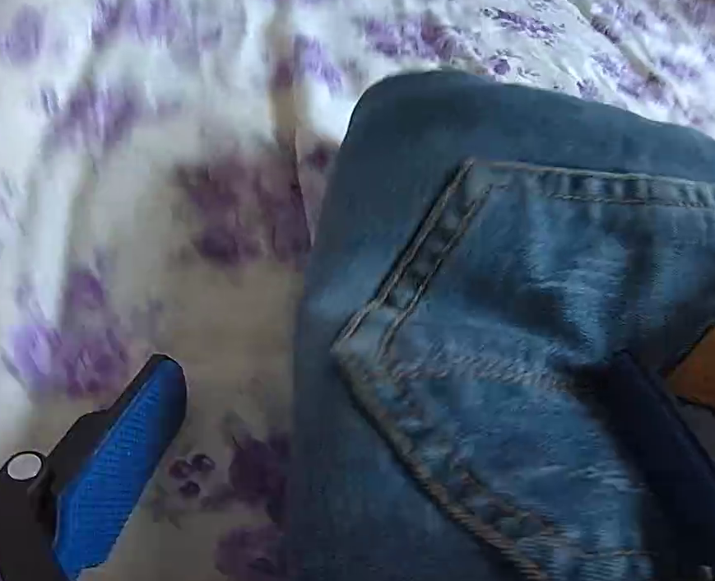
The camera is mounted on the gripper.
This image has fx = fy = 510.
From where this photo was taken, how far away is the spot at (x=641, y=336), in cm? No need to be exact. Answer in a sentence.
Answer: From the look of it, the spot at (x=641, y=336) is 9cm from the camera.
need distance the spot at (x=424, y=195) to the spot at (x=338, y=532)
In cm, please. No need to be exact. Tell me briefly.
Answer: Straight-line distance, the spot at (x=424, y=195) to the spot at (x=338, y=532): 7cm.
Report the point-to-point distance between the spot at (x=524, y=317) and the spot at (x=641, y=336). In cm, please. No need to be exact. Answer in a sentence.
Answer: The 3D distance between the spot at (x=524, y=317) and the spot at (x=641, y=336) comes to 3cm.
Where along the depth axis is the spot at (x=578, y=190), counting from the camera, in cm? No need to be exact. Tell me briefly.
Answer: The spot at (x=578, y=190) appears at a camera distance of 10cm.
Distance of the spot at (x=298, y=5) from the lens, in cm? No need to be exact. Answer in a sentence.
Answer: Seen from the camera, the spot at (x=298, y=5) lies at a depth of 26cm.
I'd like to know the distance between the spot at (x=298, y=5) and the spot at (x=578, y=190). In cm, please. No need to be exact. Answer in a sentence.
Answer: The distance separating the spot at (x=298, y=5) and the spot at (x=578, y=190) is roughly 23cm.
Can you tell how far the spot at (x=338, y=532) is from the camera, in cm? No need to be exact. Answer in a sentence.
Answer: The spot at (x=338, y=532) has a depth from the camera of 7cm.
